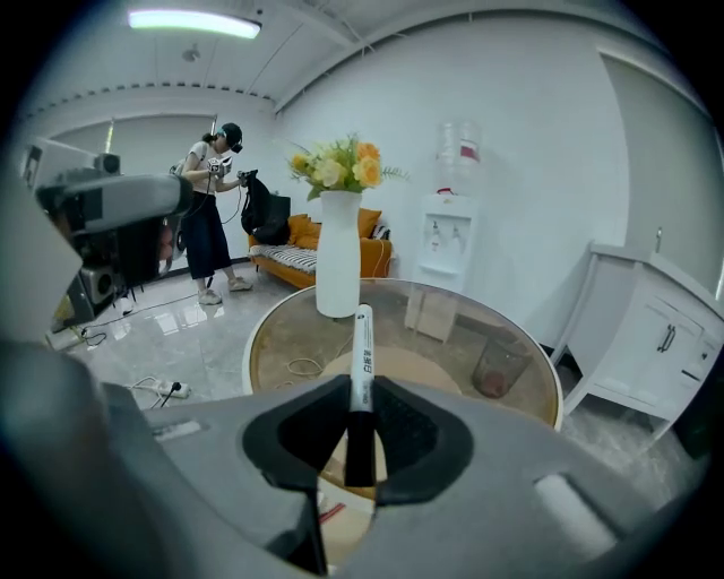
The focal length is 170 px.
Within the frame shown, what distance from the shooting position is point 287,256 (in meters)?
1.360

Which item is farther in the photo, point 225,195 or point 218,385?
point 225,195

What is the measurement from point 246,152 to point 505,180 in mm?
3512

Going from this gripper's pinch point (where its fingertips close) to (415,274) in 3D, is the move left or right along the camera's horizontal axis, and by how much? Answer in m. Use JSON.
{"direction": "right", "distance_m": 0.323}

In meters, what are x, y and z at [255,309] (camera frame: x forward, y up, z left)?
(1.230, -0.159, 0.871)

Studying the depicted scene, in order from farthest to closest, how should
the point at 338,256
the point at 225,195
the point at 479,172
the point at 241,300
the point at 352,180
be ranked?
the point at 225,195 > the point at 241,300 > the point at 479,172 > the point at 338,256 > the point at 352,180

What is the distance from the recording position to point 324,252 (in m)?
0.311

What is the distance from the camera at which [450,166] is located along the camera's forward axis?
0.759 meters

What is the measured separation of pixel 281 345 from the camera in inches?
10.22

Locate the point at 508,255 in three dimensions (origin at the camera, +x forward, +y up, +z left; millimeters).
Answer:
(873, 218, -913)

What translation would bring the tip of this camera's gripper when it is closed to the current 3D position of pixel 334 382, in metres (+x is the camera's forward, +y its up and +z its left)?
(-0.012, -0.004, 0.011)

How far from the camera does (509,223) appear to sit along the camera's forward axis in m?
0.822

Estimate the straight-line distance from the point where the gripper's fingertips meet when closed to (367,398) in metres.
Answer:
0.022

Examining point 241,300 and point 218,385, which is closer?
point 218,385

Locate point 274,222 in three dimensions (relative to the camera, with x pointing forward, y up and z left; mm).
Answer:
(1852, 818, 1083)

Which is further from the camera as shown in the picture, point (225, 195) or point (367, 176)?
point (225, 195)

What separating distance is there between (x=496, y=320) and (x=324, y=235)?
1.552 ft

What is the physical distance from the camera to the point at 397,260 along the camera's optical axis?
1.430 m

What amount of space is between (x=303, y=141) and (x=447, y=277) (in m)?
2.539

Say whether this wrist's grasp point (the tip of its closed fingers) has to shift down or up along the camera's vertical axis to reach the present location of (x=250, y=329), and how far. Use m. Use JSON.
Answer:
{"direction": "down", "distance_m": 0.209}

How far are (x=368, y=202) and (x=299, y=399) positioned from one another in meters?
1.641

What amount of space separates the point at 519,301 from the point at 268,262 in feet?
6.967

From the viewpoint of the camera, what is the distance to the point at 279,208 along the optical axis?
2.220m

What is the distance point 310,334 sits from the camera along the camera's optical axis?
300 millimetres

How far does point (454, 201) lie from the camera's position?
2.517 ft

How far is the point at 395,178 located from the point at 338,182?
1.281 meters

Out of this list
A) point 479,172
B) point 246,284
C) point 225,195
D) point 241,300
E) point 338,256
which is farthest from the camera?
point 225,195
